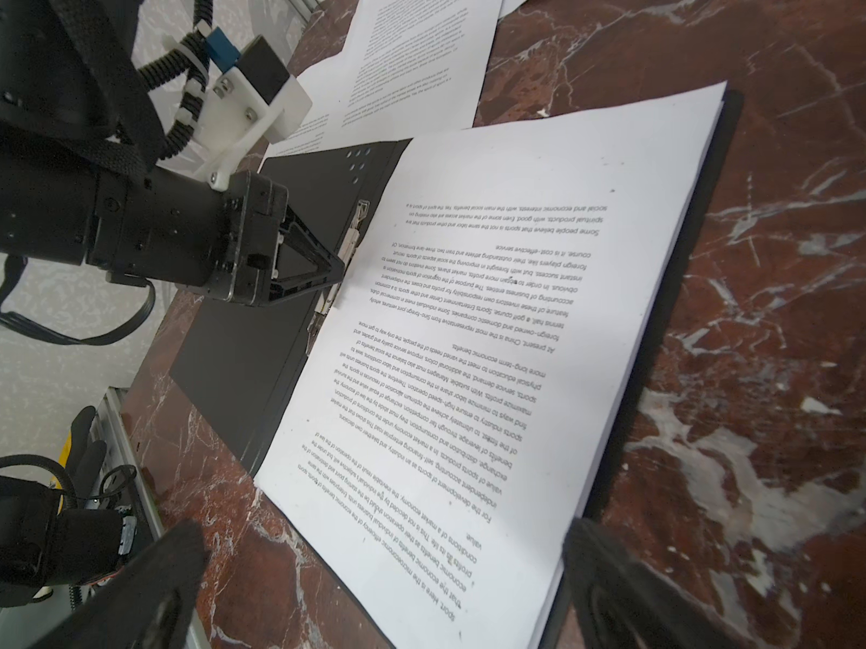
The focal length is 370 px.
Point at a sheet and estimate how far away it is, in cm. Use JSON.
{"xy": [431, 463], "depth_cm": 20.8}
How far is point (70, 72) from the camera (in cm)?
13.2
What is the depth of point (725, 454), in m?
0.14
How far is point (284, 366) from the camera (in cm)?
32.6
